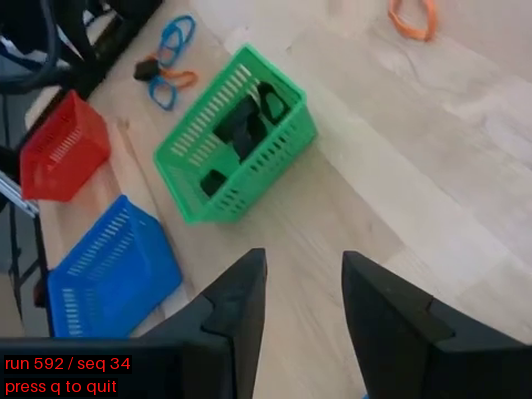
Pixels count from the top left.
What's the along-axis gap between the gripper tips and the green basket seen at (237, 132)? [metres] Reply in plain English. Only counting the approach direction, the green basket seen at (237, 132) is forward of the fingertip plane by 0.253 m.
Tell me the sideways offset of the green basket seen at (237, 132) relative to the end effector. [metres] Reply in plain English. Seen from the wrist camera, the green basket seen at (237, 132) is offset from the fingertips by 0.045 m left.
